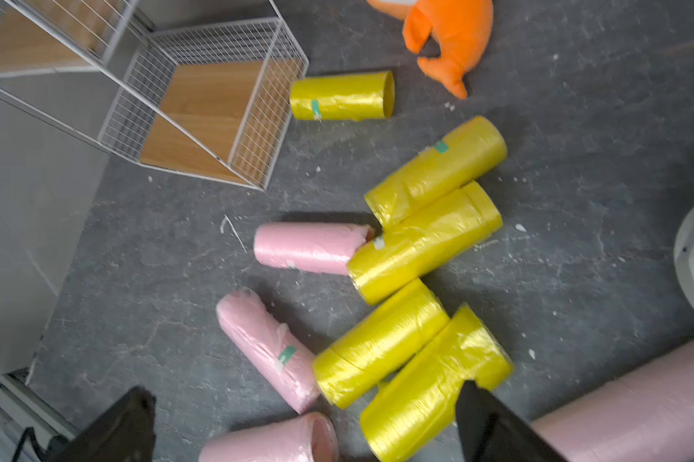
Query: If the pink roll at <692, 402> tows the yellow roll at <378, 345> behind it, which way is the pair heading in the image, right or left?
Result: right
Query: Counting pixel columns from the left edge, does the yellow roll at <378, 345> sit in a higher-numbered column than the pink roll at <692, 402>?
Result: no
